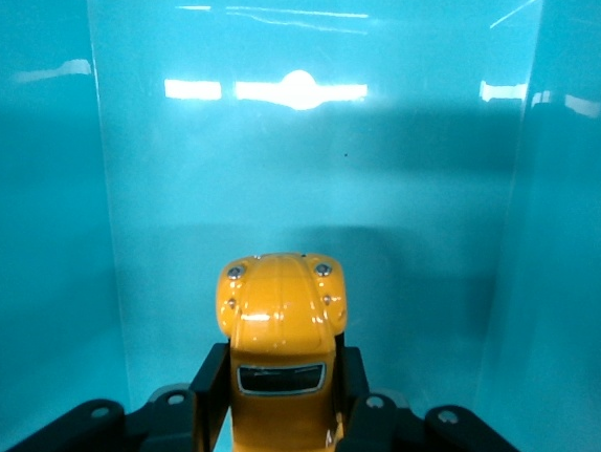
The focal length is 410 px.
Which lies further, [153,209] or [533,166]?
[153,209]

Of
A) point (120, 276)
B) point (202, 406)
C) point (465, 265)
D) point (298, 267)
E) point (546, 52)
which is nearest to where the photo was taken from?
point (202, 406)

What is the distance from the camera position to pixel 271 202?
22.5cm

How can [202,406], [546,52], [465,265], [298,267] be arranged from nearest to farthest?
[202,406] → [298,267] → [546,52] → [465,265]

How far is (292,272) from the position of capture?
5.79 inches

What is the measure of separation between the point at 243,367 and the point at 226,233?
4.37 inches

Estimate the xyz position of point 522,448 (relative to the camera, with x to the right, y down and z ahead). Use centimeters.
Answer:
(10.3, 10.3, 18.3)

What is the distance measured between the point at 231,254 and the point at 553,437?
176 millimetres

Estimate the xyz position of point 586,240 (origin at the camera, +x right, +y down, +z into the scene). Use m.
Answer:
(0.105, 0.005, 0.145)

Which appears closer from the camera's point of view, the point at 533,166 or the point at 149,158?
the point at 533,166

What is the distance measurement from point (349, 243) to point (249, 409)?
114 mm

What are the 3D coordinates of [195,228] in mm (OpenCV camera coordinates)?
(-61, 1, 236)

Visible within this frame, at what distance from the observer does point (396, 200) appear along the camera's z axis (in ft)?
0.702

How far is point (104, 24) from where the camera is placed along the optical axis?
21.2 centimetres

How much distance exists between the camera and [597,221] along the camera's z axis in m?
0.139

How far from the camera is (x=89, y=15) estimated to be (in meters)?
0.210

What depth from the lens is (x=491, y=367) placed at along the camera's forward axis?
220mm

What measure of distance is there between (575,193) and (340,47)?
0.123 metres

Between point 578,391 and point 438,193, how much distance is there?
0.105 meters

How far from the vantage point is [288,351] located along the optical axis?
0.134 m

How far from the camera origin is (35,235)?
0.621 feet

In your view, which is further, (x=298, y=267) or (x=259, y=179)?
(x=259, y=179)

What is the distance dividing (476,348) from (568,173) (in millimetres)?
114
